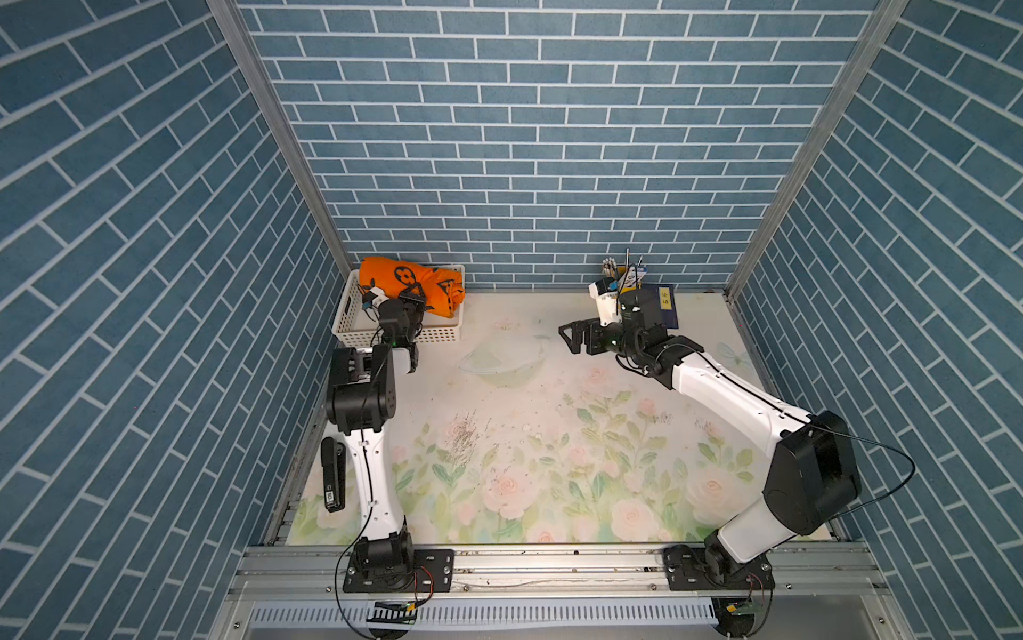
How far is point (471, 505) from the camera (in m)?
0.834
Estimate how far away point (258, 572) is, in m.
0.760
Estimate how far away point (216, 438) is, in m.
0.699
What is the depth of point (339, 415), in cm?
60.5
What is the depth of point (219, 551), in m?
0.704
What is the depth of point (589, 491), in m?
0.848
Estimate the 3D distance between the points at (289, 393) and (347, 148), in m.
0.586
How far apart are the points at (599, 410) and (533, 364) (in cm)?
21.6
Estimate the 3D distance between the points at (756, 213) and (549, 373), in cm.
70.6
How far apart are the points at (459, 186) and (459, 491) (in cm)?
72.3
